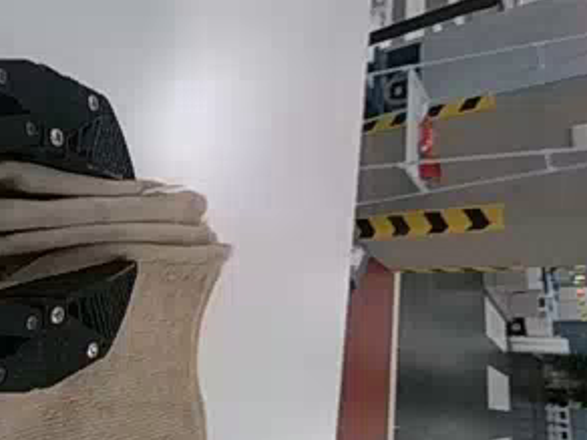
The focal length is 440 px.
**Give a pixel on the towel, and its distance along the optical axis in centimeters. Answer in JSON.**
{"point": [165, 384], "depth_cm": 28}

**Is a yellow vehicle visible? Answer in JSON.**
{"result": false}

